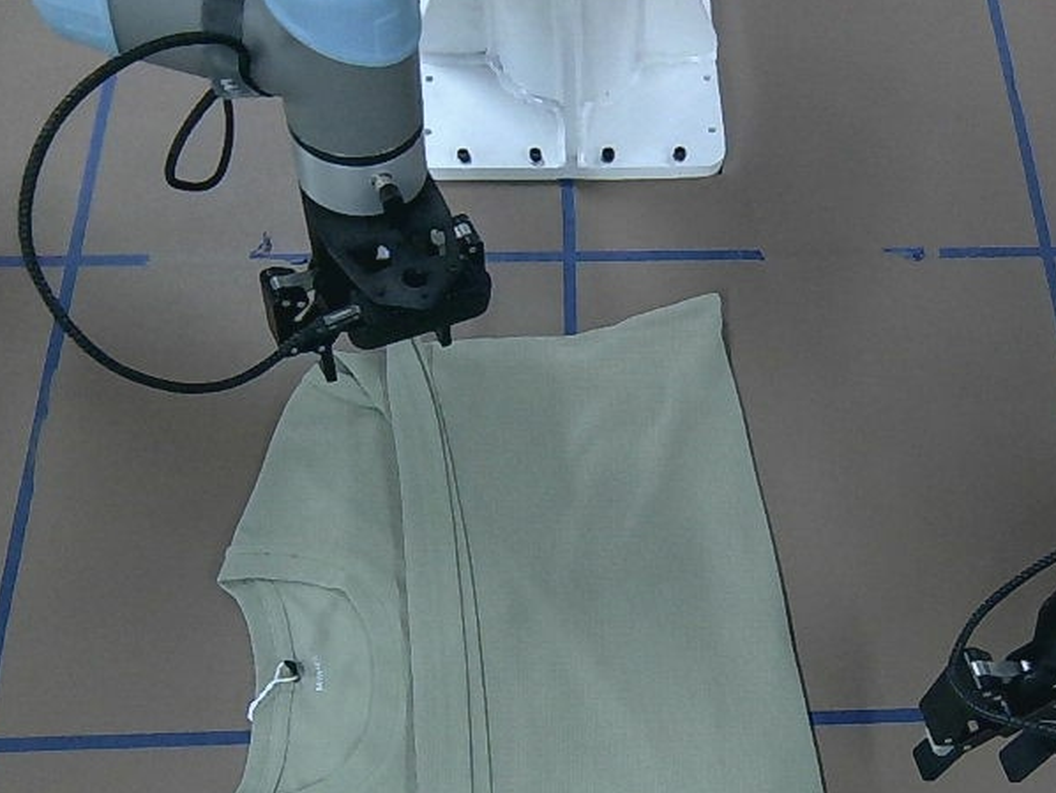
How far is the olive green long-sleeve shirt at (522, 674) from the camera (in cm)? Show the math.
Opposite edges: (230, 706), (813, 641)
Actual size ≈ 40.2 cm
Size in pixels = √((813 - 230)² + (706 - 641)²) = 587 px
Focal length ≈ 1220 px
Distance = focal length × actual size / size in pixels = 1220 × 40.2 / 587 = 83.6 cm
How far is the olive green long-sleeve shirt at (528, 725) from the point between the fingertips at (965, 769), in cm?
28.7
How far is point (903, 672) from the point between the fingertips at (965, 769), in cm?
12.8
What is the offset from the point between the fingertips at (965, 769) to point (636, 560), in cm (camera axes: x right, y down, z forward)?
-20.3, -12.8, 13.2
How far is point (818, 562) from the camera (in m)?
0.895
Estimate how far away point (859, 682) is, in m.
0.855
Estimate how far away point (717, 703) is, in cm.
83.8
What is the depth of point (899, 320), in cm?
98.4
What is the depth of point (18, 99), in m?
1.031
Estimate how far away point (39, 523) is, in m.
0.880
